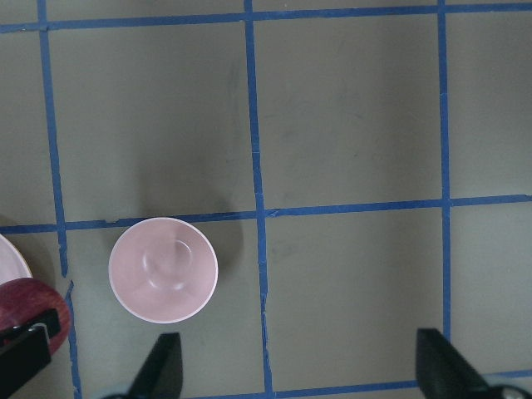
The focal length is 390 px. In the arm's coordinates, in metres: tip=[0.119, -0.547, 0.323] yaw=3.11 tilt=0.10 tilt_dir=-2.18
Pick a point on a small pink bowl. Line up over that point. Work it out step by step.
Small pink bowl: pixel (163, 262)
Spot straight below the gripper: (266, 240)
Gap right in the picture ≈ -0.129 m
Gap up in the picture ≈ -0.024 m
Picture right, in the arm's axes = (cos(yaw), sin(yaw)) = (cos(3.11), sin(3.11)) = (-1.000, 0.032)
Picture up, in the arm's axes = (-sin(yaw), cos(yaw)) = (-0.032, -1.000)
Move = gap right · picture right + gap up · picture up = -0.129 · (-1.000, 0.032) + (-0.024) · (-0.032, -1.000) = (0.130, 0.020) m
Target = tip + move = (0.119, -0.547) + (0.130, 0.020) = (0.249, -0.527) m
Length of the move = √(0.130² + 0.020²) = 0.132 m
Already lined up (within 0.02 m)? 0.132 ≥ 0.02, so no
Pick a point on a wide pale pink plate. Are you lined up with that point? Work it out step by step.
Wide pale pink plate: pixel (13, 266)
Spot straight below the gripper: (266, 240)
Gap right in the picture ≈ -0.307 m
Gap up in the picture ≈ -0.023 m
Picture right, in the arm's axes = (cos(yaw), sin(yaw)) = (cos(3.11), sin(3.11)) = (-1.000, 0.032)
Picture up, in the arm's axes = (-sin(yaw), cos(yaw)) = (-0.032, -1.000)
Move = gap right · picture right + gap up · picture up = -0.307 · (-1.000, 0.032) + (-0.023) · (-0.032, -1.000) = (0.308, 0.013) m
Target = tip + move = (0.119, -0.547) + (0.308, 0.013) = (0.427, -0.534) m
Length of the move = √(0.308² + 0.013²) = 0.308 m
Lined up (within 0.02 m)? 0.308 ≥ 0.02, so no
